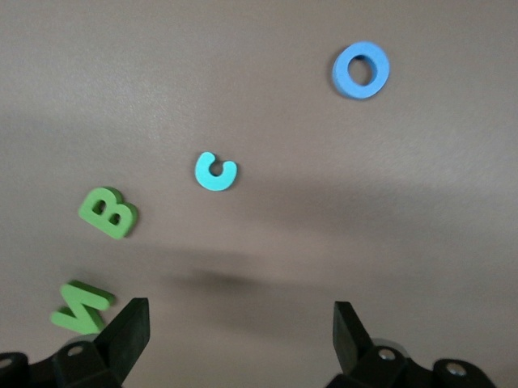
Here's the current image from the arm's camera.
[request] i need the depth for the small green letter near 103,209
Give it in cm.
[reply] The small green letter near 103,209 sits about 20 cm away.
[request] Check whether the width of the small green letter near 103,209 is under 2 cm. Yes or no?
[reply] no
